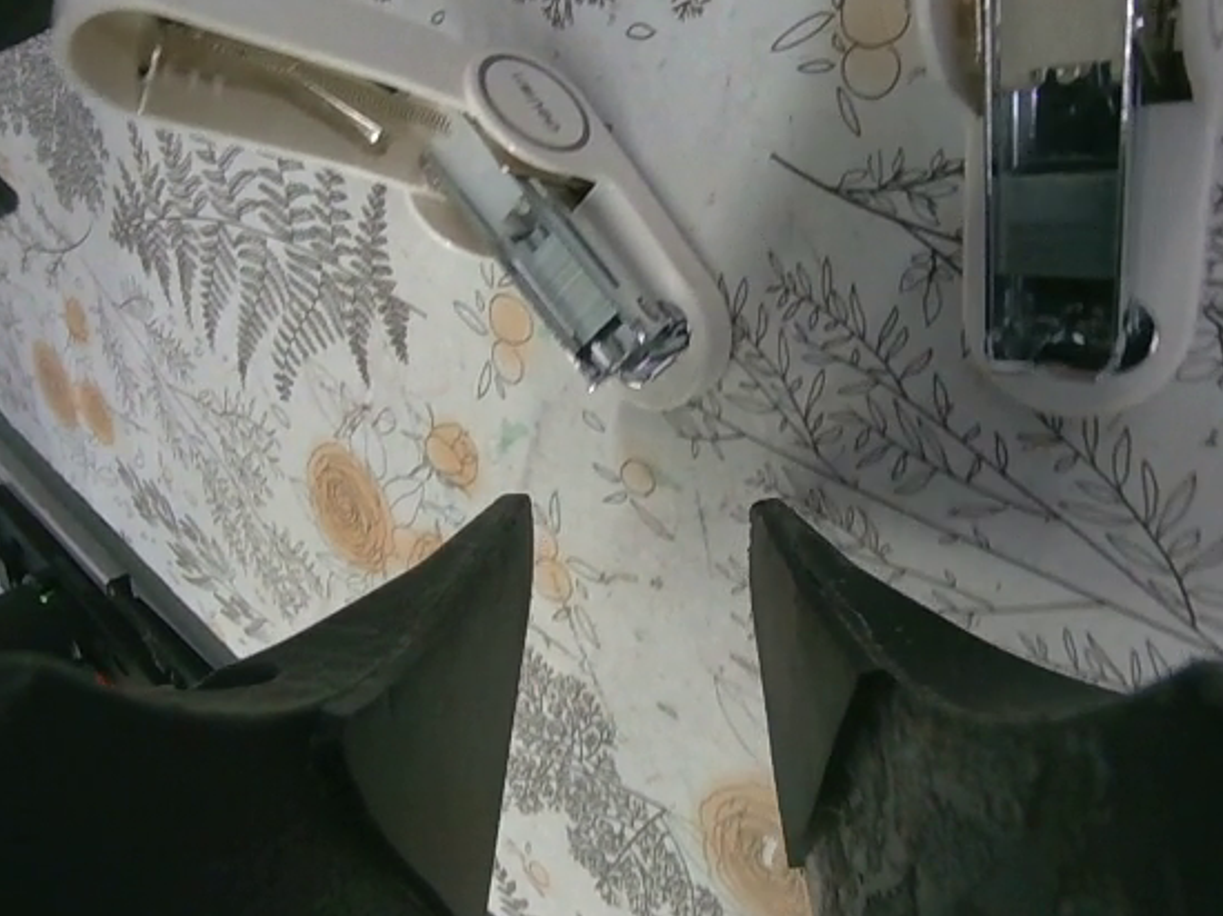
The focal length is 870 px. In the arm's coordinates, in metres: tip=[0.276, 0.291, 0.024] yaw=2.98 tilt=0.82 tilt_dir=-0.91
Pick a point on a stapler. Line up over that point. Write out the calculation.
Stapler: at (179, 34)
Where the gripper would land: (705, 480)
Error right in the picture ≈ -0.047 m
Error up in the picture ≈ 0.077 m
Picture right, in the arm's axes = (cos(yaw), sin(yaw)) = (cos(2.98), sin(2.98)) = (-0.987, 0.161)
Picture up, in the arm's axes = (-sin(yaw), cos(yaw)) = (-0.161, -0.987)
Move = error right × picture right + error up × picture up = -0.047 × (-0.987, 0.161) + 0.077 × (-0.161, -0.987) = (0.034, -0.084) m
New position = tip + move = (0.276, 0.291) + (0.034, -0.084) = (0.310, 0.207) m
Distance to move = √(0.034² + (-0.084)²) = 0.091 m
Already lined up (within 0.02 m)? 0.091 ≥ 0.02, so no
